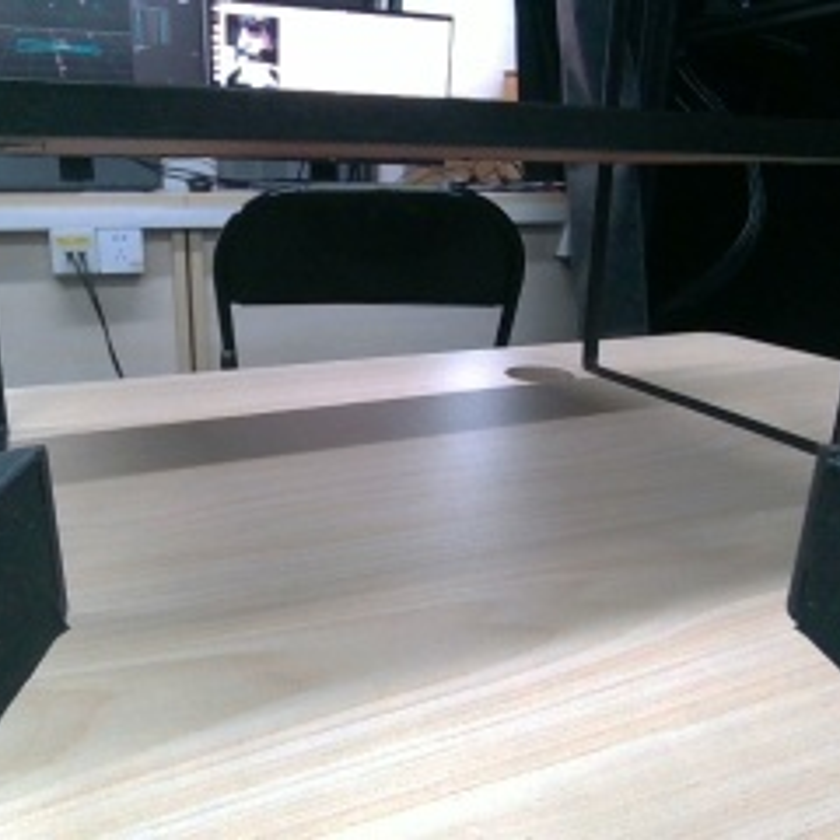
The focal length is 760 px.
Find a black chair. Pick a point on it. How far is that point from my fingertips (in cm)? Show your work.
Where the fingertips would meet: pixel (414, 471), depth ~ 11.4 cm
Black chair: pixel (369, 264), depth ~ 102.0 cm
Forward = object depth - fingertip depth = 102.0 - 11.4 = 90.6 cm
Right of the fingertips ~ 1.6 cm
Down from the fingertips ~ -21.8 cm
Distance = sqrt(forward**2 + right**2 + down**2) = sqrt(90.6**2 + 1.6**2 + (-21.8)**2) = 93.2 cm
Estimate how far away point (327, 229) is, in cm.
99.6
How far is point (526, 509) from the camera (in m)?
0.344
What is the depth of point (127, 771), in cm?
18.9
